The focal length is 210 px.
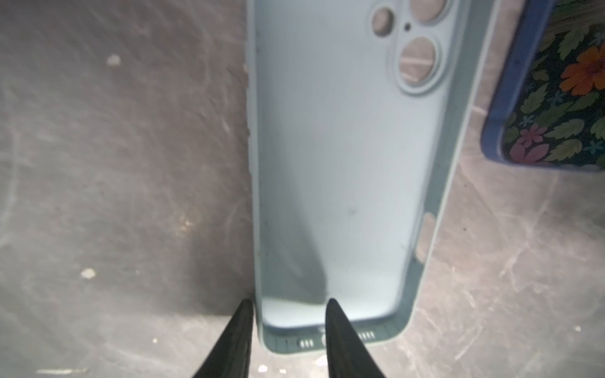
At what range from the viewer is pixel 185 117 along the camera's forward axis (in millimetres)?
71

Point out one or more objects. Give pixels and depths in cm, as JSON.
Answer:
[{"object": "phone case", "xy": [340, 164], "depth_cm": 8.4}]

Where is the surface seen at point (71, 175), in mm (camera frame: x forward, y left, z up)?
(71, 74, 5)

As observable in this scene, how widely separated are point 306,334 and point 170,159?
99mm

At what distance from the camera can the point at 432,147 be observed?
88 mm

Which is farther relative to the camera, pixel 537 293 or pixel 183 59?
pixel 537 293

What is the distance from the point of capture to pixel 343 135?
0.080m

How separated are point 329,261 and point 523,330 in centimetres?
15.0

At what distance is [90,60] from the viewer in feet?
0.204

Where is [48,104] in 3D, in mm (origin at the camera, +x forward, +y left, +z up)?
(64, 74, 25)

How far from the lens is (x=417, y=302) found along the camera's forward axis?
11.4cm

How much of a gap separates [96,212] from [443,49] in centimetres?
13.7

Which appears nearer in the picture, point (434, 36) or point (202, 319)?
point (434, 36)

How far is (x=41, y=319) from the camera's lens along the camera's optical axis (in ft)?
0.280

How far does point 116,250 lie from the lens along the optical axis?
8.1 cm

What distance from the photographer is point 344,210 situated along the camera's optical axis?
0.091 metres

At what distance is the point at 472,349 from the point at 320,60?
18.6 centimetres
